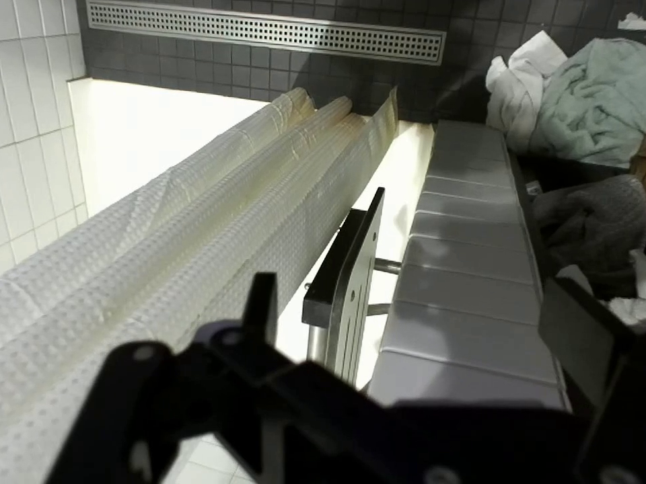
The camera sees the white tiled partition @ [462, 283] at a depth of 50.1cm.
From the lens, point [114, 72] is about 124.4cm away.
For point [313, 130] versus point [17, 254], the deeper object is point [17, 254].
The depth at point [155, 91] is 121.5cm.
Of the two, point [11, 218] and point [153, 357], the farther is point [11, 218].
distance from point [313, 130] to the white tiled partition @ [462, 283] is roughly 52.5cm
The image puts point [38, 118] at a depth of 115.6cm.
